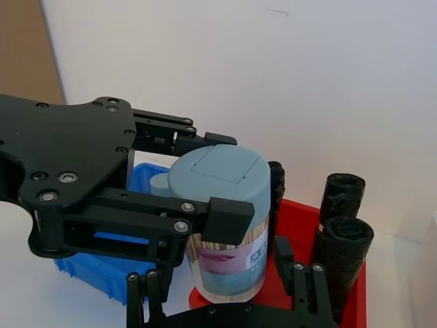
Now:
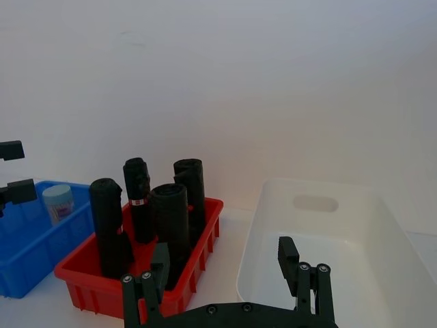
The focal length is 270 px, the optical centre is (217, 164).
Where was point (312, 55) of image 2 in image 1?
out of view
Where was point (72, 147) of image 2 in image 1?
hidden
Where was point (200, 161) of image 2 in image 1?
[361, 180]
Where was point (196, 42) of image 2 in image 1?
[365, 14]
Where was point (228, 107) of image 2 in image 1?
[386, 106]
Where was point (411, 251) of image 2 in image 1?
out of view
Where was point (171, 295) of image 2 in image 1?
out of view
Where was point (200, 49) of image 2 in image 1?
[368, 24]
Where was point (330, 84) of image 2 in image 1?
out of view
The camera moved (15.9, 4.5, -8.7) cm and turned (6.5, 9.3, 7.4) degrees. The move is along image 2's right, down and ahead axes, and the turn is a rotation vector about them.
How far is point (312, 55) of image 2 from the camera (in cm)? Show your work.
Match in image 1: out of view, so can't triangulate
Estimated depth ≈ 46.9 cm
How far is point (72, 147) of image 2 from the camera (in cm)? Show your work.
Match in image 1: hidden, so can't triangulate
Estimated depth ≈ 70.0 cm
